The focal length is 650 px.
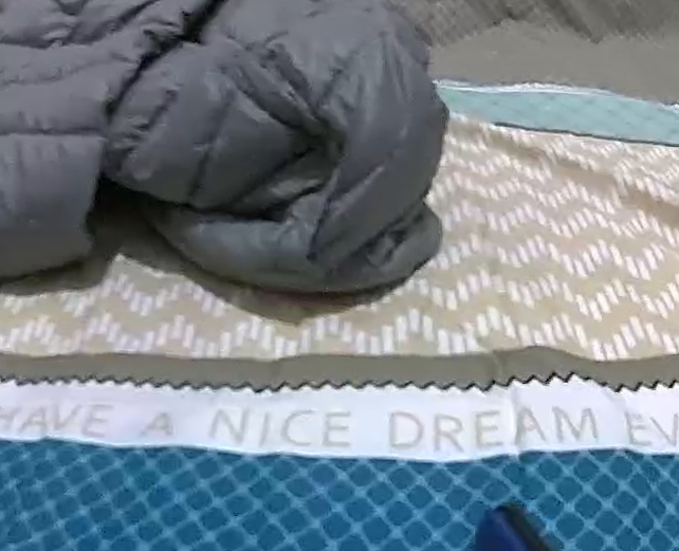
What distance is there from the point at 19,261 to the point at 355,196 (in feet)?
0.650

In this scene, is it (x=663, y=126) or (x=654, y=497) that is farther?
(x=663, y=126)

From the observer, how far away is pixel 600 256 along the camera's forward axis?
38.0 cm

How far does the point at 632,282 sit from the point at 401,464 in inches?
7.48

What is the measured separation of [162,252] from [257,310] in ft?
0.276

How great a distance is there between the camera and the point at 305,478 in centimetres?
26.1

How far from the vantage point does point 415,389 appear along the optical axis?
30.0 centimetres

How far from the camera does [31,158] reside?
32.8 cm

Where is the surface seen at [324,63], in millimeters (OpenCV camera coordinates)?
(-5, -102, 307)

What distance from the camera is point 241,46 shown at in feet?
1.053

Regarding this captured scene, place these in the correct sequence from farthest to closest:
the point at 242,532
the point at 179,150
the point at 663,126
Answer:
the point at 663,126 > the point at 179,150 > the point at 242,532

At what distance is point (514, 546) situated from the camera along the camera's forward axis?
0.102m

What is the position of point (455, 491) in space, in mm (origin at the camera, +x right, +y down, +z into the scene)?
(50, 87, 258)

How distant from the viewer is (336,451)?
0.897 feet

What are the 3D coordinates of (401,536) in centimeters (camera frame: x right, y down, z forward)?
(2.7, 10.1, 24.2)

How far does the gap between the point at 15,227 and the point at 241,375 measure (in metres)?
0.154

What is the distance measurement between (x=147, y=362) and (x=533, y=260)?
0.224m

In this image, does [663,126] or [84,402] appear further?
[663,126]

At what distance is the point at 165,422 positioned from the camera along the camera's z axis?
0.286 meters

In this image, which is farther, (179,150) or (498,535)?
(179,150)

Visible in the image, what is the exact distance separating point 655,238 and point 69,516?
1.217 ft

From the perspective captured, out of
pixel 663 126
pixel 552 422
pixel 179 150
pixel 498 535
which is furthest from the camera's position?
pixel 663 126

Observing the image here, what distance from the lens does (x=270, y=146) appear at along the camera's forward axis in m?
0.324
